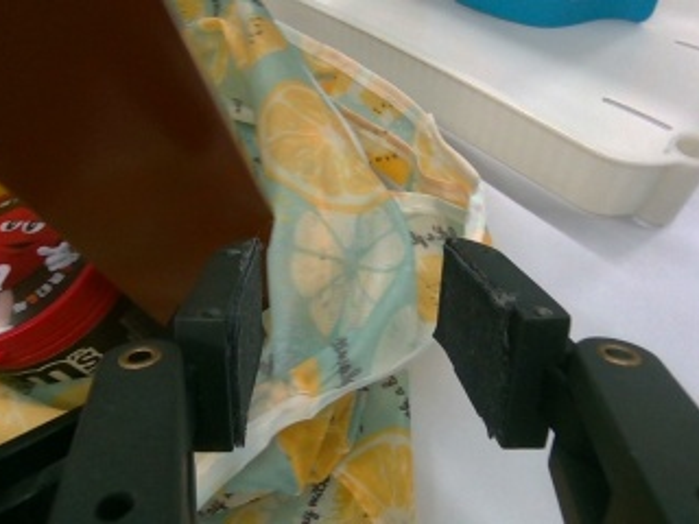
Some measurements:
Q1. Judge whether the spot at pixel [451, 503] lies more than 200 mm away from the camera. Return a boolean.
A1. false

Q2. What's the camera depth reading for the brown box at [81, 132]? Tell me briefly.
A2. Close to 94 mm.

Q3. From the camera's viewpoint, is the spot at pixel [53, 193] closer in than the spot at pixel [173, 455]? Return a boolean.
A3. false

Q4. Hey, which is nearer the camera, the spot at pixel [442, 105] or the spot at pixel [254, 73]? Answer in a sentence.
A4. The spot at pixel [254, 73] is in front.

